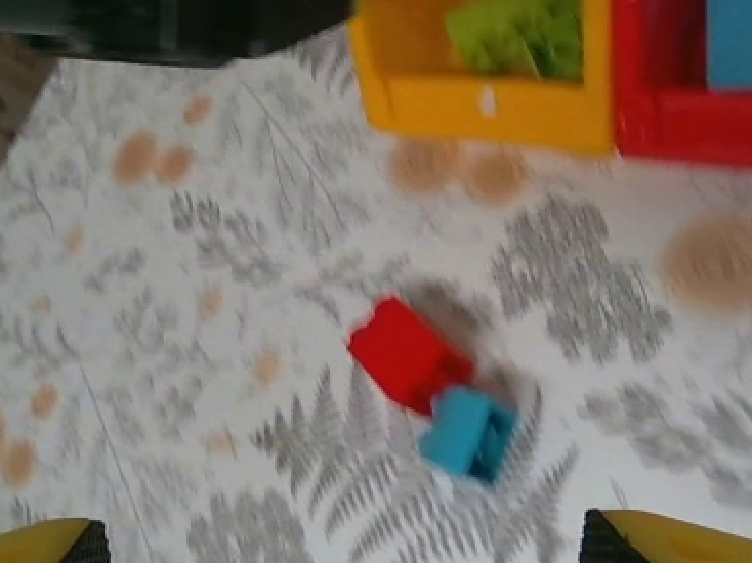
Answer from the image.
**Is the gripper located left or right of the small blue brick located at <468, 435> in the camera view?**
left

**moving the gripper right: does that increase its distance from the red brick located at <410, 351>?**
no

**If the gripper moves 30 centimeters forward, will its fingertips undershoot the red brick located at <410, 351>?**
no

